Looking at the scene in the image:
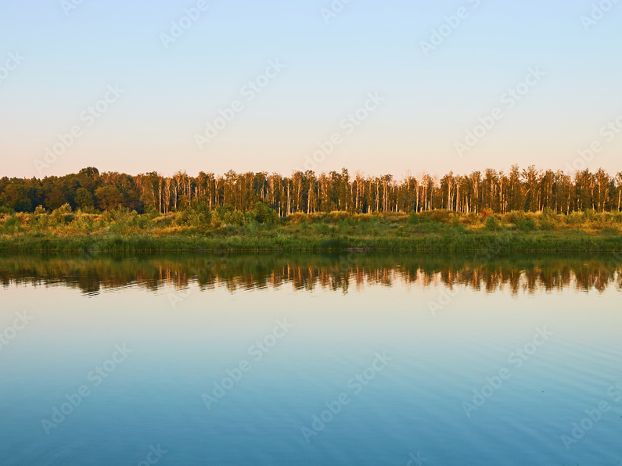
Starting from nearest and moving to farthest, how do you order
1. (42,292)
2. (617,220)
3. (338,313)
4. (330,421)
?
(330,421) → (338,313) → (42,292) → (617,220)

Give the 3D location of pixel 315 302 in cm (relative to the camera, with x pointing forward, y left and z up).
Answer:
(1793, -14, -208)

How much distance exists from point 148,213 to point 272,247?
65.8ft

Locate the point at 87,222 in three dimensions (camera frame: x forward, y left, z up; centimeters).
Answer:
(4892, 1860, 88)

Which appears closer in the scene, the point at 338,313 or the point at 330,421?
the point at 330,421

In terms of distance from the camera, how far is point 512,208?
71.4 metres

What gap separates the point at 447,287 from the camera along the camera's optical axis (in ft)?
71.1

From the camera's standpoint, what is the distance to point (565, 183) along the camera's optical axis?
74.3 metres

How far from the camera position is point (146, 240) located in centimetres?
4039

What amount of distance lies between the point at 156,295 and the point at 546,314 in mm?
11604

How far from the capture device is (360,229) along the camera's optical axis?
49633mm

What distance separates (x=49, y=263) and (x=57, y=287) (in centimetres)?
1097

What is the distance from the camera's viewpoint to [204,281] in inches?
909

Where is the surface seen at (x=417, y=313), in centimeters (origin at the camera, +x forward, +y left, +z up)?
(1609, -283, -216)

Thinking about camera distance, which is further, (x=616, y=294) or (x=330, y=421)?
(x=616, y=294)

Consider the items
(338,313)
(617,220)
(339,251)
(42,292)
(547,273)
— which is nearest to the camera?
(338,313)

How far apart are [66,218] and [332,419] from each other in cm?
5406

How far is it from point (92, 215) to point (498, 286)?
4488 centimetres

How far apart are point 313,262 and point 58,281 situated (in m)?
13.7

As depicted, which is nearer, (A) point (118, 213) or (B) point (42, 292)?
(B) point (42, 292)

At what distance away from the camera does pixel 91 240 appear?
41.3m

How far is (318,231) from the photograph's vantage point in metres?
47.8

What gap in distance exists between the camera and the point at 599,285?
22.1m
